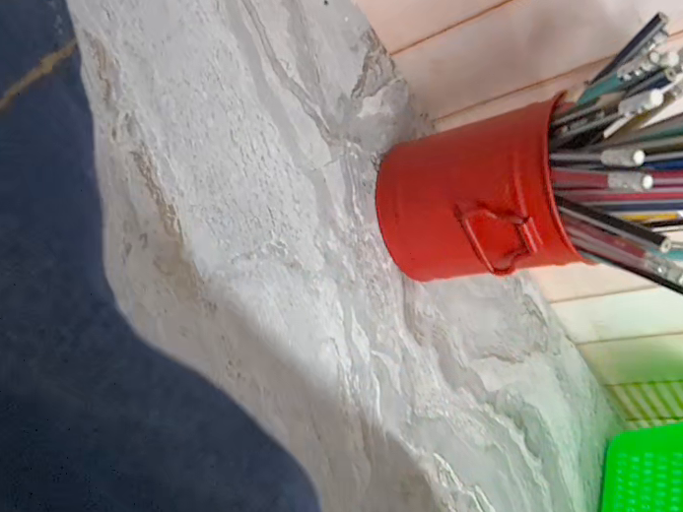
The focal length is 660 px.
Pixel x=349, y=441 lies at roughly 38.7 centimetres from the camera.
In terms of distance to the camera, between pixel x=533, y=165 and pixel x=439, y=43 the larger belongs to pixel x=439, y=43.
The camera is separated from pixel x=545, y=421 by 57.1 centimetres.
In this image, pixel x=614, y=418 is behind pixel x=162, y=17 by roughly 36.1 centimetres.
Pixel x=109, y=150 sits 29.0 centimetres from the camera.
